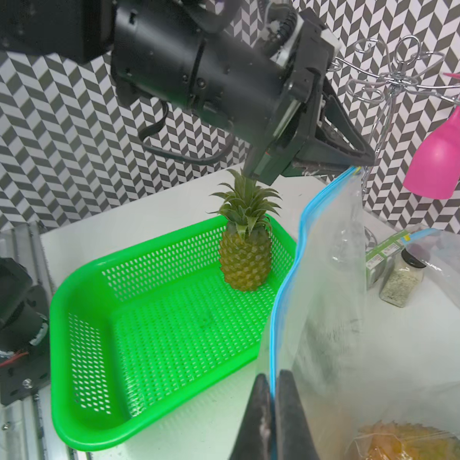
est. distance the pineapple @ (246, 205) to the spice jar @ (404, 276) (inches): 11.4
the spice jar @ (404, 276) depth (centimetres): 43.5
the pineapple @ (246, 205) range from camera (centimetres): 39.8
